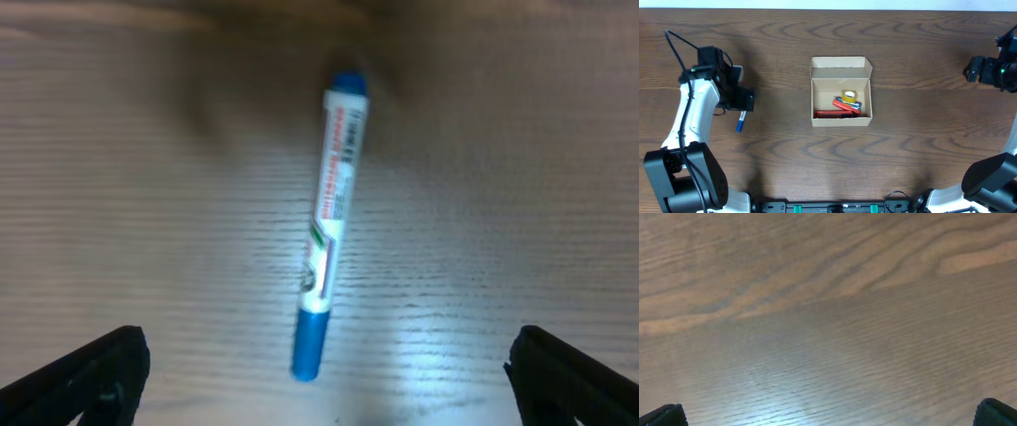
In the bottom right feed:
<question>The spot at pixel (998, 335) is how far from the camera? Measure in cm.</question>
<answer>30.0</answer>
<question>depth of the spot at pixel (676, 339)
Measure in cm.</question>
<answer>32.5</answer>
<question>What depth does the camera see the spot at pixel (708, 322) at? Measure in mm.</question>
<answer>322</answer>
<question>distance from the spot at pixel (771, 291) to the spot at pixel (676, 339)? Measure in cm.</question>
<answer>12.1</answer>
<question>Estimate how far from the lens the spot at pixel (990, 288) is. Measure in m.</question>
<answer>0.299</answer>
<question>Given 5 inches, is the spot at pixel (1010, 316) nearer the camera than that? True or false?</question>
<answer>False</answer>
